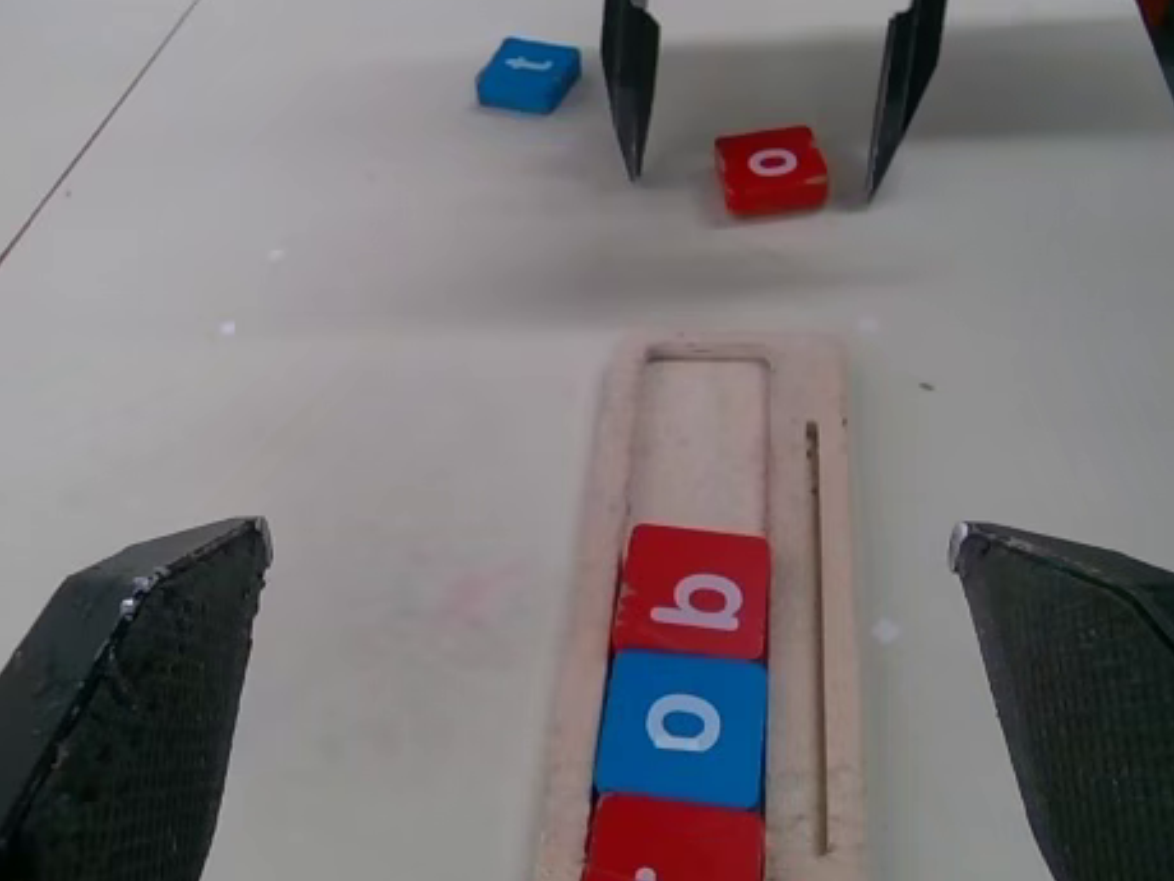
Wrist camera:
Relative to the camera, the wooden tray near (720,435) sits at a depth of 24.3cm.
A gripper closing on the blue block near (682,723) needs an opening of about 3.1cm.
